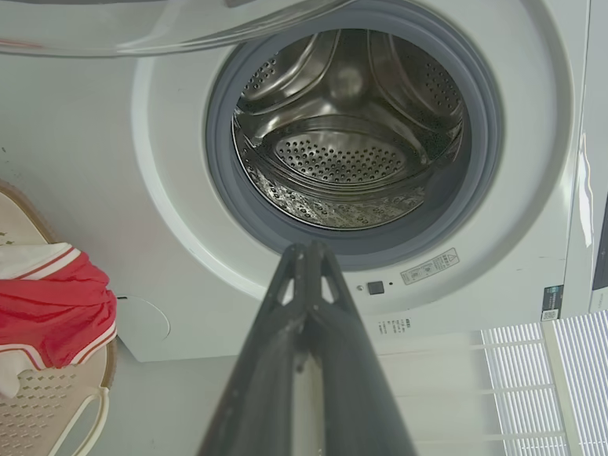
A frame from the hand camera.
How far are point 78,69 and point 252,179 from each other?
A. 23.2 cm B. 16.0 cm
A.
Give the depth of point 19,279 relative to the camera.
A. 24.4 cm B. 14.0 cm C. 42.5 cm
C.
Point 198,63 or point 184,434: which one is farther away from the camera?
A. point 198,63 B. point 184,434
B.
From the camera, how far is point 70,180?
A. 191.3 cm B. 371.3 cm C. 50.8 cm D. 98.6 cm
C.
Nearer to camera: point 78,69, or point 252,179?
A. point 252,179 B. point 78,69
B.
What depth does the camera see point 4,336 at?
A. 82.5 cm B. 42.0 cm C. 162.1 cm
B.
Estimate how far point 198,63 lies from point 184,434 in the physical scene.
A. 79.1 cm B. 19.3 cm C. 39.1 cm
A.
